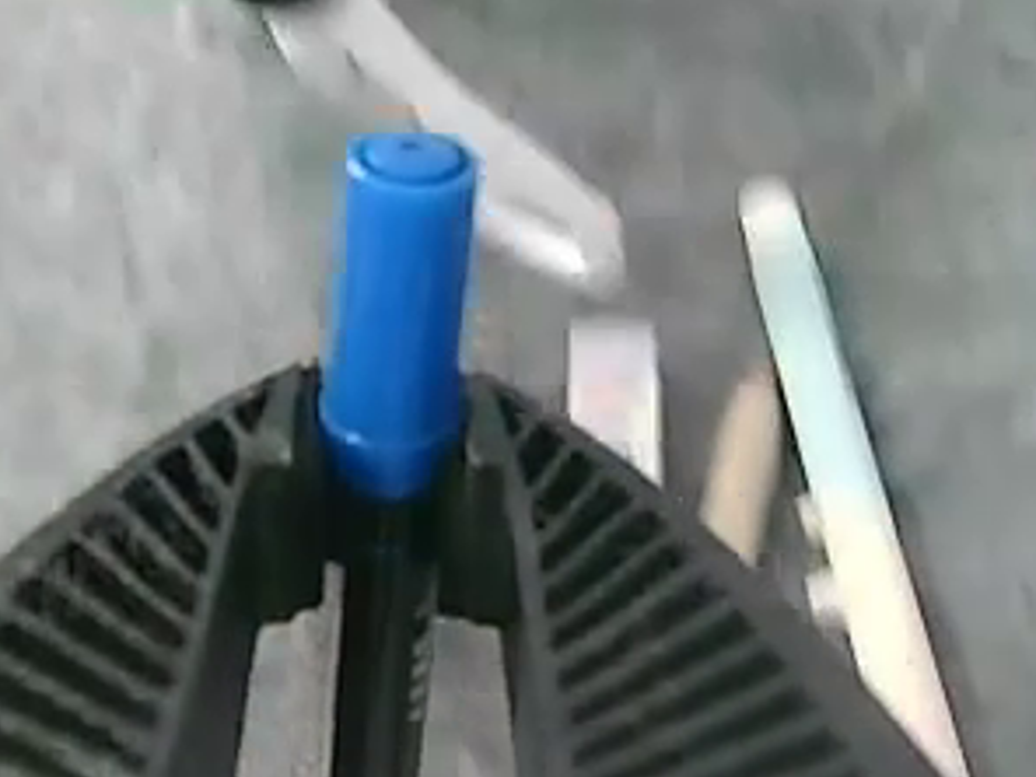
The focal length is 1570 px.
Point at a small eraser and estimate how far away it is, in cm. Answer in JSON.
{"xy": [610, 351], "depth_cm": 29.4}
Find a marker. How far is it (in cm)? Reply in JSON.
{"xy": [393, 386], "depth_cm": 11.9}
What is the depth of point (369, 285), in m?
0.117
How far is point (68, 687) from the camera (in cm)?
9.4
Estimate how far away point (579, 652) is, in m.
0.100
